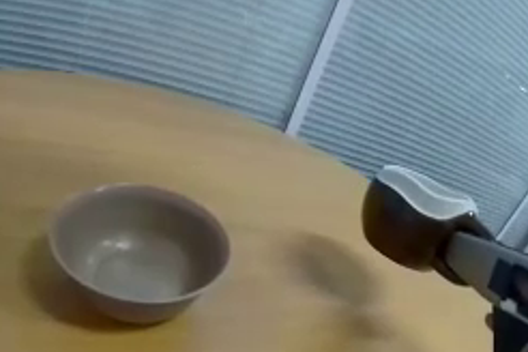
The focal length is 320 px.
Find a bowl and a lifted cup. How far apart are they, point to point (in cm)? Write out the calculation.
Bowl: at (140, 252), depth ≈ 23.2 cm
Lifted cup: at (411, 213), depth ≈ 23.9 cm
Gap across the image ≈ 20.8 cm
Depth gap = 23.9 - 23.2 = 0.7 cm
Total distance = sqrt(gap across the image^2 + depth gap^2) = sqrt(20.8^2 + 0.7^2) = 20.8 cm
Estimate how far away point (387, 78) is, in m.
0.779
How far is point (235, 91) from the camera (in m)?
0.730
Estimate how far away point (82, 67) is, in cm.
61.6
